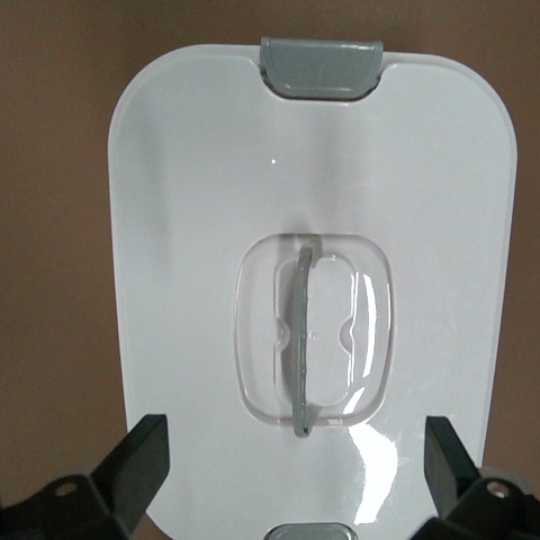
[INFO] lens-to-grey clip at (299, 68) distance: 22.7 centimeters
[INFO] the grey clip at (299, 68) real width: 2.8 centimeters
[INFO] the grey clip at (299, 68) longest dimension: 6.2 centimeters
